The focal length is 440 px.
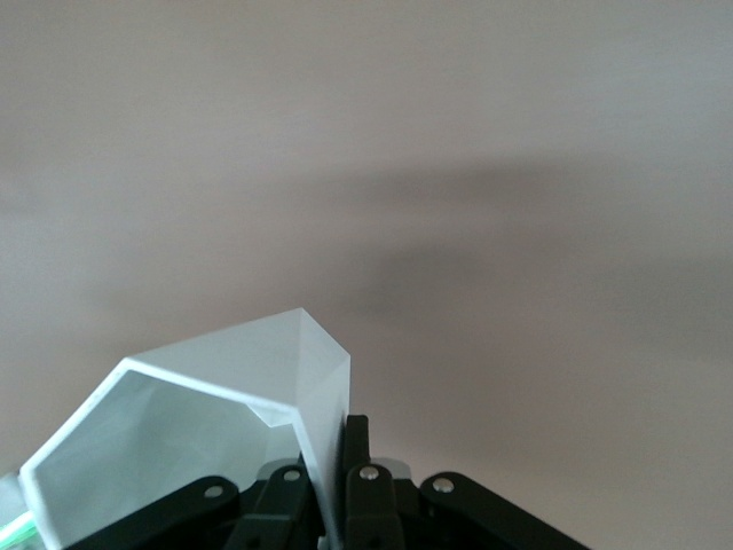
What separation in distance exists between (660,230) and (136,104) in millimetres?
519

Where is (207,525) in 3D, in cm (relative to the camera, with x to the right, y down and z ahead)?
(-3.8, 5.8, 10.3)

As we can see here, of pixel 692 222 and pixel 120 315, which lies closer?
pixel 692 222

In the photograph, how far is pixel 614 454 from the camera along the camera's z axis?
1.196 feet

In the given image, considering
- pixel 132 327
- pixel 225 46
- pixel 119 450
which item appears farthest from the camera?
pixel 132 327

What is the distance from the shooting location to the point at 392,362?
17.17 inches

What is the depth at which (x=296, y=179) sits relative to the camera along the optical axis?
1.387ft

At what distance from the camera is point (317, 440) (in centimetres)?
12.6

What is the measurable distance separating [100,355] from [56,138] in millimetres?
322

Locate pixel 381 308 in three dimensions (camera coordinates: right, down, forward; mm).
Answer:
(12, 30, 423)

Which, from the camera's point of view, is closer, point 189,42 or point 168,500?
point 168,500

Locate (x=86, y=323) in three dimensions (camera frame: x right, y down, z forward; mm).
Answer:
(-430, 71, 668)

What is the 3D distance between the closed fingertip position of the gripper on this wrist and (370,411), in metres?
0.315

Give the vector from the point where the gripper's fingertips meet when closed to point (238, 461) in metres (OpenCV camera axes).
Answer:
(-0.042, 0.015, 0.016)

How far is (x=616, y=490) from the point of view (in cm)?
37.3

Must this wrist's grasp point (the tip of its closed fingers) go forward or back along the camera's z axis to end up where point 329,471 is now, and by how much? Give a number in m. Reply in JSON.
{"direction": "back", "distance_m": 0.040}

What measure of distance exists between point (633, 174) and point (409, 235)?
17.4 centimetres

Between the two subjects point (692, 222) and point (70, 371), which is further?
point (70, 371)

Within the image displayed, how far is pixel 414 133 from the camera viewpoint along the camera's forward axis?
0.360 metres

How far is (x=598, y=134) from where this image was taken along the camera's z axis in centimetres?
30.3

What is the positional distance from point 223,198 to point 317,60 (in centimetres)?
17.7

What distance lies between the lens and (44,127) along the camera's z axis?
1.874 ft

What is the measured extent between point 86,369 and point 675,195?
31.82 inches

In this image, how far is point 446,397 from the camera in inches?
16.57

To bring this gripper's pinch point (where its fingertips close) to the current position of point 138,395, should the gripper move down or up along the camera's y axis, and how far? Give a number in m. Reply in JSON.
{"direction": "up", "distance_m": 0.019}

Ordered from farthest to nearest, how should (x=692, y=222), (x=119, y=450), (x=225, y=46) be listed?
(x=225, y=46), (x=692, y=222), (x=119, y=450)

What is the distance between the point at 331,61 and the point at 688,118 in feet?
0.872
